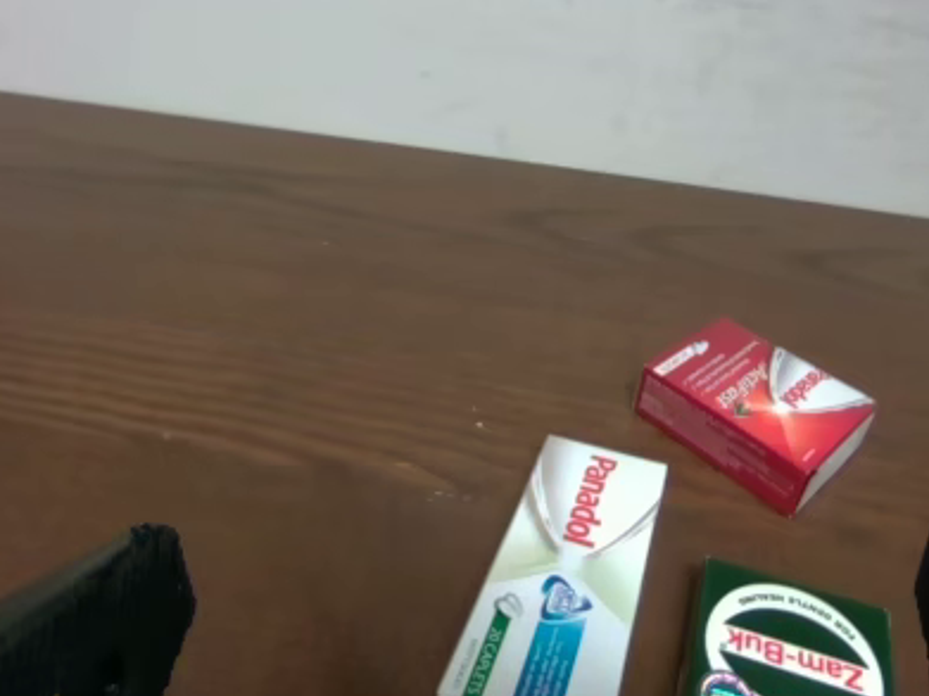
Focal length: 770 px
Input: Going by the picture, should the red Panadol box at pixel <770, 416> be shifted right or left to make it less off-centre?
Output: left
Input: In normalised coordinates running from -1 at the right edge to +1 at the left edge, is the red Panadol box at pixel <770, 416>'s horizontal coordinate positive or negative?
Output: negative
